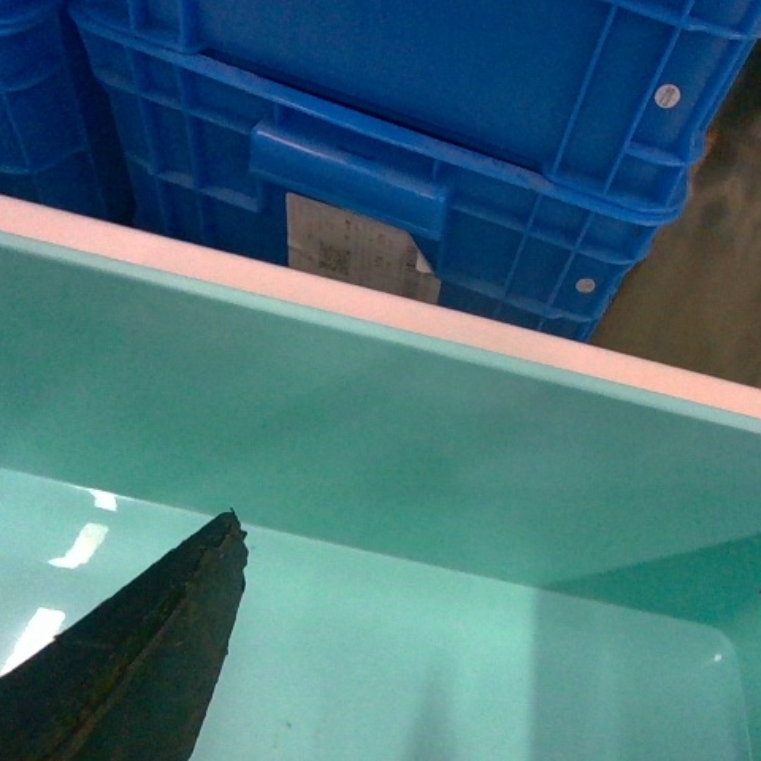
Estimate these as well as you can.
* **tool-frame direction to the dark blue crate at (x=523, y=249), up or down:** down
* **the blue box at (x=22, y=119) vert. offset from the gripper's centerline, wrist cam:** up by 31 mm
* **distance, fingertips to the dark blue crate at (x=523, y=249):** 251 mm
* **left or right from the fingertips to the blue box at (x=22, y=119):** left
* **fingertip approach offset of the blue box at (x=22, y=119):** 268 mm
